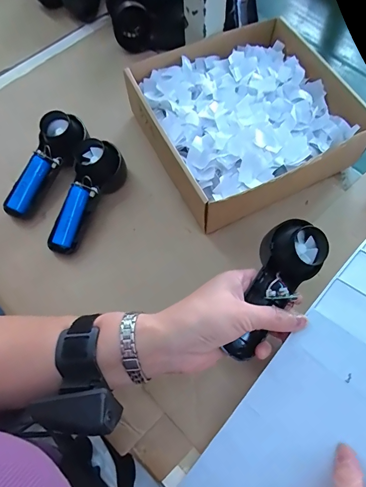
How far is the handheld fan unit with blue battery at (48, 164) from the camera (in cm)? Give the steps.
Edges: (69, 113), (22, 218)
Actual size ≈ 14.7 cm
Size in pixels = √((69 − 22)² + (218 − 113)²) = 115 px
Focal length ≈ 350 px
Depth = focal length × actual size ÷ size in pixels = 350 × 14.7 ÷ 115 = 44.7 cm
